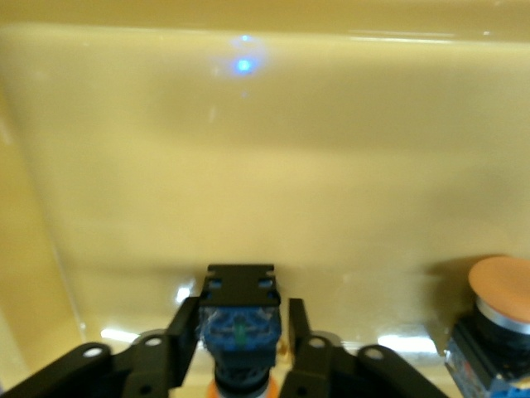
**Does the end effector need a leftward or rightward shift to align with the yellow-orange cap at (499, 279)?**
Right.

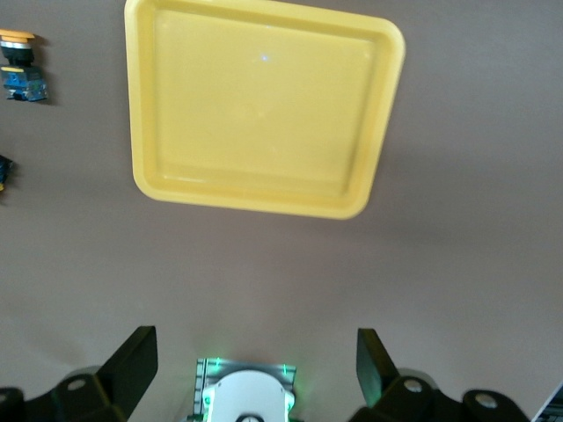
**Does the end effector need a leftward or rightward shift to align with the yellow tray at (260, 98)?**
Left.

